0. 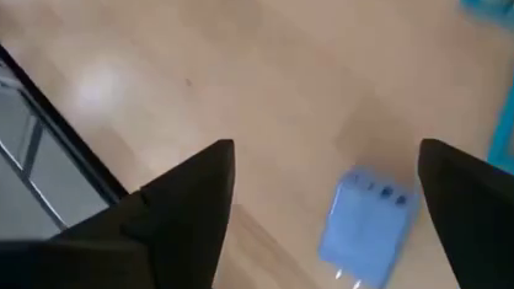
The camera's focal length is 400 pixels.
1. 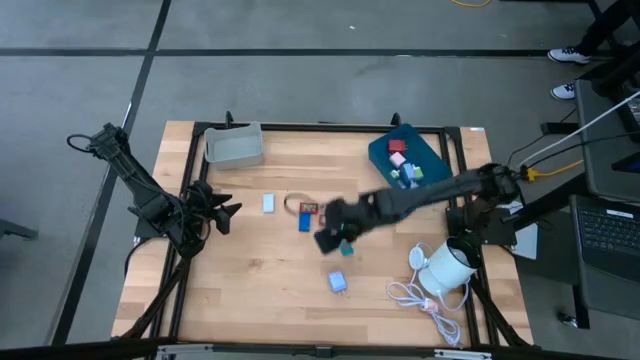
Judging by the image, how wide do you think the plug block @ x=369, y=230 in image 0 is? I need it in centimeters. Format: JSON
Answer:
{"estimate_cm": 4.4}
